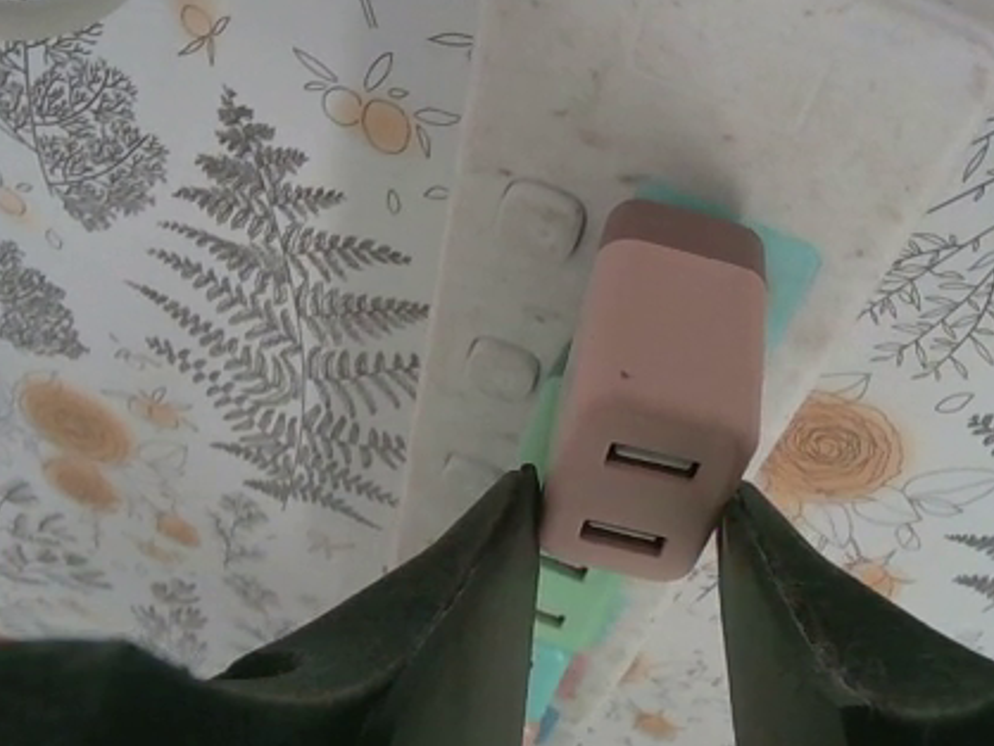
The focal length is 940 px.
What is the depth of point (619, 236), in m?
0.145
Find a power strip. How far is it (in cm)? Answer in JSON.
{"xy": [707, 29], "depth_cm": 13.5}
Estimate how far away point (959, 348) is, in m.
0.204
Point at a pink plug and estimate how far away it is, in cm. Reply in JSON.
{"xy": [657, 364], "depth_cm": 13.1}
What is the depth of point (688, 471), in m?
0.137
